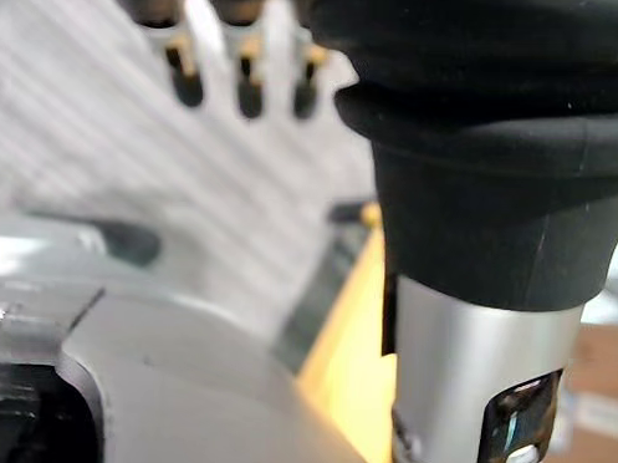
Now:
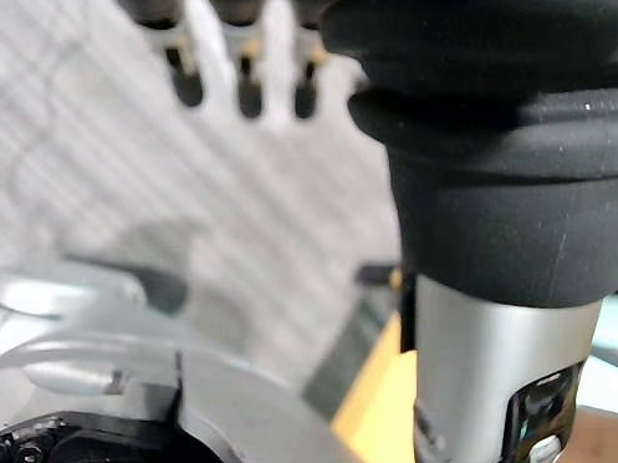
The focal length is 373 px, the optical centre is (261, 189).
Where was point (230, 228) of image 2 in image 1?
[198, 176]
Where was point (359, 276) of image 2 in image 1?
[332, 216]
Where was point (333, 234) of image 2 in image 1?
[303, 176]
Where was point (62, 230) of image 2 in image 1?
[18, 188]
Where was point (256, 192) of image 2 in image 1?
[222, 137]
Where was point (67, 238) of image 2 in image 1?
[24, 194]
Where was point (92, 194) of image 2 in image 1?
[46, 148]
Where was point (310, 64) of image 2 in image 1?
on the gripper
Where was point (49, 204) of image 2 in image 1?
out of view
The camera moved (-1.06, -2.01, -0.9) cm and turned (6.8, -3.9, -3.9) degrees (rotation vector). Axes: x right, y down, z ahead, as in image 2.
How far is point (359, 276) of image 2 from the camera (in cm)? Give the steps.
Same point in image 1: (332, 216)
Lens distortion: small
Without the rotation = (332, 216) rotated by (-6.8, 3.9, 3.9) degrees = (357, 268)
Shift in y = 268 − 276 = -8 px, too small to triangulate
Estimated depth ≈ 72.0 cm
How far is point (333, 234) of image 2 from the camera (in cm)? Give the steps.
Same point in image 1: (303, 176)
Lens distortion: small
Without the rotation = (303, 176) rotated by (-6.8, 3.9, 3.9) degrees = (328, 224)
Shift in y = 224 − 234 = -10 px
Pixels from centre = 224 − 189 = 35 px
Depth = (focal length × move down − pixels from centre × move ahead) ÷ shift = (373 × (-2.01) − 35 × (-0.9)) ÷ (-10) = (-749.73 − (-31.5)) ÷ (-10) = -718.23 ÷ (-10) = 71.8 cm
